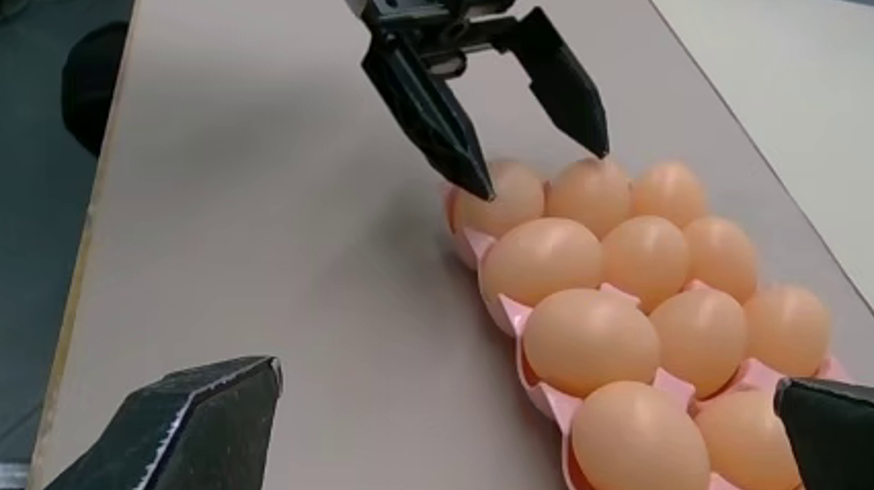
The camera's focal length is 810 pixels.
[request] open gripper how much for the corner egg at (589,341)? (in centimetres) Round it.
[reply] 5 cm
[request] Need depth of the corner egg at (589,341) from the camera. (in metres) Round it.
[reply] 0.28 m
